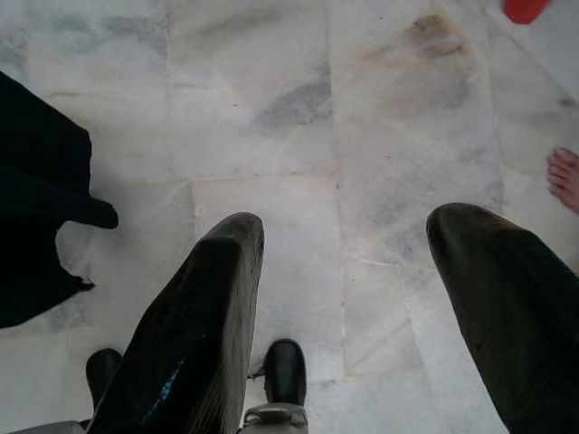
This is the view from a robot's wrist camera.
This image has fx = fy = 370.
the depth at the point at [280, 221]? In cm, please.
It's roughly 68.1 cm from the lens.
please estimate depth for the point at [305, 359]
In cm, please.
Looks like 65.0 cm.
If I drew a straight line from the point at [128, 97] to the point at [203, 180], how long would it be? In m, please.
roughly 0.220 m
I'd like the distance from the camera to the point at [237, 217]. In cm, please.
I'd say 10.2 cm.
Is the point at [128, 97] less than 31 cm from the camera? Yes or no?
no
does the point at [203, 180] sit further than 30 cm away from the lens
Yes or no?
yes
